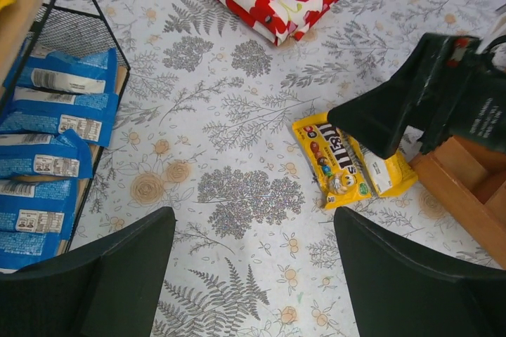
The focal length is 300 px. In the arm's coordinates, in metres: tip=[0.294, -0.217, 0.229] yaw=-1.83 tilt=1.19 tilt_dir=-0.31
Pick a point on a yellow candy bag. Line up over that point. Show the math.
Yellow candy bag: pixel (342, 182)
Spot straight below the gripper: (235, 244)
Gap right in the picture ≈ 0.127 m
Gap up in the picture ≈ 0.073 m
Picture right, in the arm's axes = (cos(yaw), sin(yaw)) = (cos(-1.83), sin(-1.83)) = (-0.256, -0.967)
Picture up, in the arm's axes = (-sin(yaw), cos(yaw)) = (0.967, -0.256)
Move = gap right * picture right + gap up * picture up = 0.127 * (-0.256, -0.967) + 0.073 * (0.967, -0.256) = (0.038, -0.141) m
New position = tip + move = (0.294, -0.217) + (0.038, -0.141) = (0.332, -0.358) m
Length of the move = sqrt(0.038^2 + (-0.141)^2) = 0.146 m
Lined up before moving (within 0.02 m)? 0.146 >= 0.02, so no
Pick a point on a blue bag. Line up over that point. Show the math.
Blue bag: pixel (17, 154)
Spot straight below the gripper: (235, 244)
Gap right in the picture ≈ -0.236 m
Gap up in the picture ≈ 0.085 m
Picture right, in the arm's axes = (cos(yaw), sin(yaw)) = (cos(-1.83), sin(-1.83)) = (-0.256, -0.967)
Picture up, in the arm's axes = (-sin(yaw), cos(yaw)) = (0.967, -0.256)
Move = gap right * picture right + gap up * picture up = -0.236 * (-0.256, -0.967) + 0.085 * (0.967, -0.256) = (0.143, 0.206) m
New position = tip + move = (0.294, -0.217) + (0.143, 0.206) = (0.437, -0.011) m
Length of the move = sqrt(0.143^2 + 0.206^2) = 0.251 m
Lined up before moving (within 0.02 m)? 0.251 >= 0.02, so no
